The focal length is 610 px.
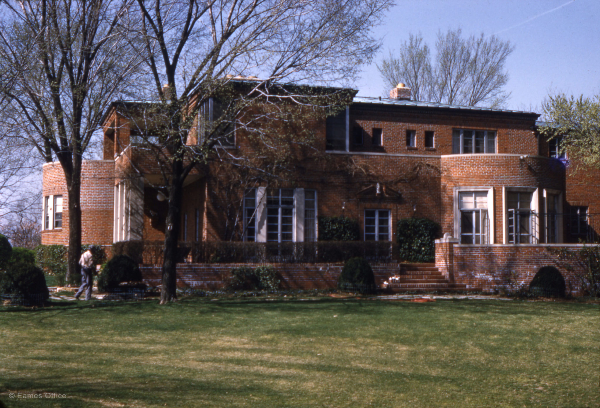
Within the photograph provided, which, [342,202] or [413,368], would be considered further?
[342,202]

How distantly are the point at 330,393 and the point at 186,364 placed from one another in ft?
9.06

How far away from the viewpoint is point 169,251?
16.3m

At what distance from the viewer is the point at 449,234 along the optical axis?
2455cm

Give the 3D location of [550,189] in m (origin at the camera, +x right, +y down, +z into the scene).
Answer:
(10.50, -0.60, 25.34)

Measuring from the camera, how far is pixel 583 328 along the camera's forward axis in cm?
1311

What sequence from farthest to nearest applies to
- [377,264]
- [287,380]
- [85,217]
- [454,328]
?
[85,217], [377,264], [454,328], [287,380]

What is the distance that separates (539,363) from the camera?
10.0m

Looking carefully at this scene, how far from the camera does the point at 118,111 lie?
18.5m

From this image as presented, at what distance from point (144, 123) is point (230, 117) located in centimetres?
275

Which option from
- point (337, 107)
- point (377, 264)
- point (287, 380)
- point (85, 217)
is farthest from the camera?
point (85, 217)

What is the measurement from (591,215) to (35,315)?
24251mm

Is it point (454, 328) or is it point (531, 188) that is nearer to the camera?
point (454, 328)

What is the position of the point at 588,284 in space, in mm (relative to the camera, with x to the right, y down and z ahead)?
(9495, 2660, 19938)

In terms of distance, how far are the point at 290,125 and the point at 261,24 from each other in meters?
7.23

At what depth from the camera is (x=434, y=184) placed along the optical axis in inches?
987

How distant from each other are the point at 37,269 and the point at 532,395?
12296 mm

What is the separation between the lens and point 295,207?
2311 cm

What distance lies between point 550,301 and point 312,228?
905 centimetres

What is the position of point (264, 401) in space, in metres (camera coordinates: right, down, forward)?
(-0.43, 2.42, 7.41)

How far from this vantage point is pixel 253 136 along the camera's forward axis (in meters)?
22.5

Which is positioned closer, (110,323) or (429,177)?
(110,323)

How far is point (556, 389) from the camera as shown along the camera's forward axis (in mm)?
8523
